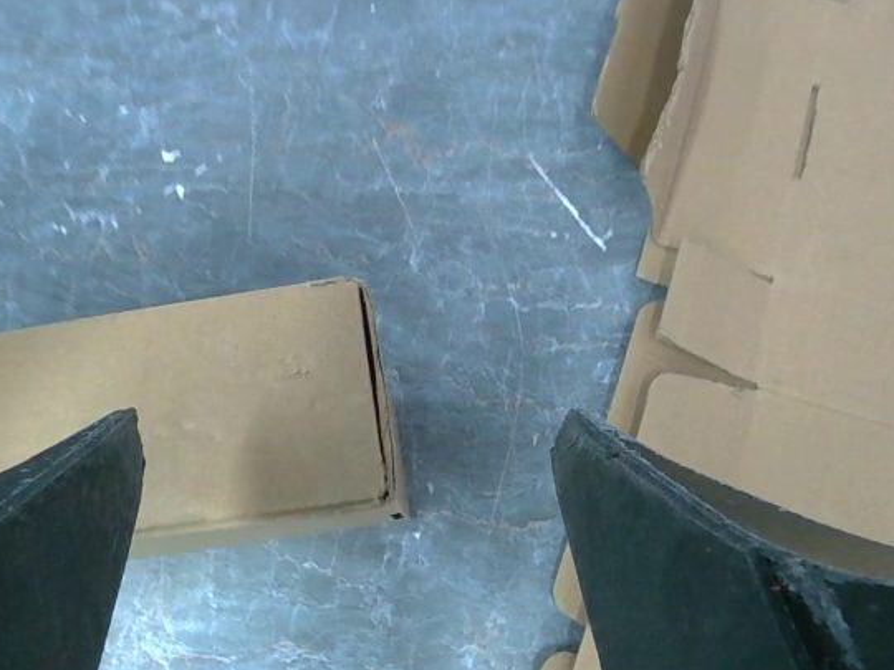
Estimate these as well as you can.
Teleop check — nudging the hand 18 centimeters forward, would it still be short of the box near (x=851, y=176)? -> yep
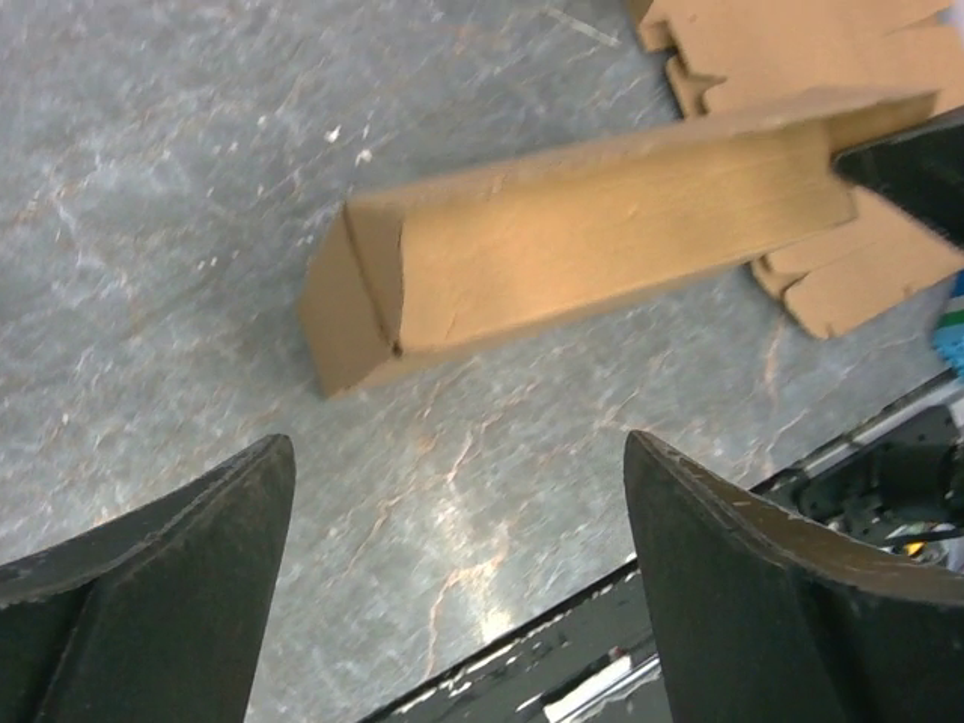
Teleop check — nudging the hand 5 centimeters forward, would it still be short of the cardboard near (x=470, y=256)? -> yep
